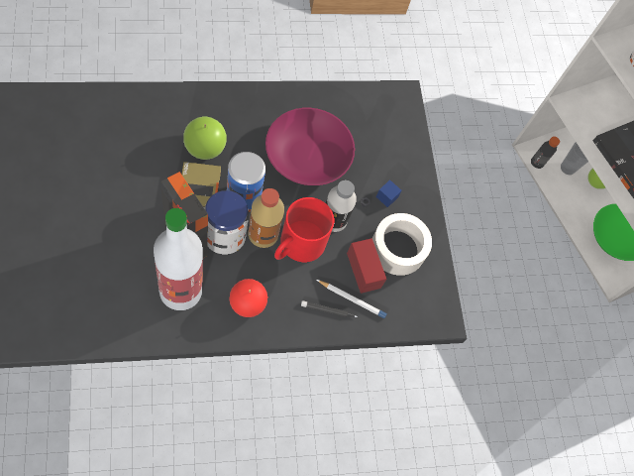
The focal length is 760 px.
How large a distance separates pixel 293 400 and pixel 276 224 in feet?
2.688

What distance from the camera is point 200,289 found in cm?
130.2

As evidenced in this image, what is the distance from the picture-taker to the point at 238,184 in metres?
1.324

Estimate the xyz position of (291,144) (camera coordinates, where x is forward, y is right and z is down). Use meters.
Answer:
(1.495, -0.050, -0.185)

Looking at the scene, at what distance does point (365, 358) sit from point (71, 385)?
782 millimetres

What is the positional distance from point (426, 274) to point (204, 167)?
46.4cm

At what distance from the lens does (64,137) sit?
56.51 inches

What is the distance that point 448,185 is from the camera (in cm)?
234.4

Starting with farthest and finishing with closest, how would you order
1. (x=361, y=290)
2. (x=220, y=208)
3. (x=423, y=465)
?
1. (x=423, y=465)
2. (x=361, y=290)
3. (x=220, y=208)

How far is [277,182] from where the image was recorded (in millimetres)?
1460

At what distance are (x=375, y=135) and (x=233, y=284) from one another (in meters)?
0.434

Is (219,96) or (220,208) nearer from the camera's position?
(220,208)

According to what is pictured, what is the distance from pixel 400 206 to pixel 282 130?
10.85 inches

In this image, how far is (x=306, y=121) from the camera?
150.3 centimetres

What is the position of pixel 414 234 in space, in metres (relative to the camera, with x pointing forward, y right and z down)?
(1.435, 0.184, -0.007)

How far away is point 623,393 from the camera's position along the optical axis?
7.040 feet

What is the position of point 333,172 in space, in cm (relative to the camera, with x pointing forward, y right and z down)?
(147.0, 3.2, -12.8)

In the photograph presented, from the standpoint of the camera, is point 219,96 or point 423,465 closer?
point 219,96

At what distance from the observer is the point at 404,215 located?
4.641 feet

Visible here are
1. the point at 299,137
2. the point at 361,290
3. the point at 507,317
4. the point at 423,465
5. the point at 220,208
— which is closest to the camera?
the point at 220,208

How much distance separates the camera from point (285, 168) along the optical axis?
1.464 m

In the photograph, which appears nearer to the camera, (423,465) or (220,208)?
(220,208)

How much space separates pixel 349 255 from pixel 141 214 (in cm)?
39.4
